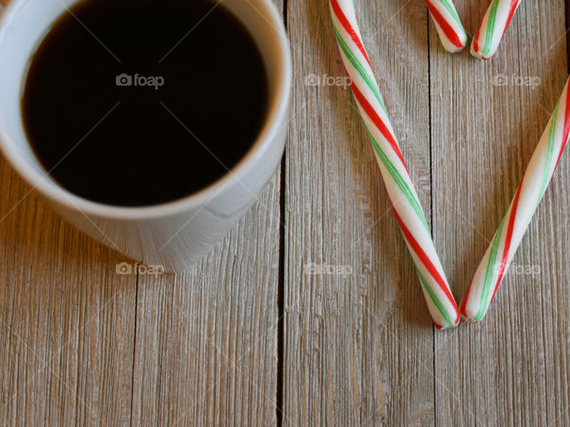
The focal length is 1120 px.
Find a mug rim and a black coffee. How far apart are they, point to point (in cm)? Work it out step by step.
Mug rim: pixel (145, 209), depth ≈ 31.0 cm
Black coffee: pixel (144, 95), depth ≈ 33.6 cm
Gap in the image plane ≈ 3.2 cm
Depth gap = 33.6 − 31.0 = 2.6 cm
Total distance = √(gap in the image plane² + depth gap²) = √(3.2² + 2.6²) = 4.1 cm
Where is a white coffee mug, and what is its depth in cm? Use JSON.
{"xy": [38, 13], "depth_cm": 32.9}
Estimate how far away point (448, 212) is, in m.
0.419
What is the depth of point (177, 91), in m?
0.337
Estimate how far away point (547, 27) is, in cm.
43.6
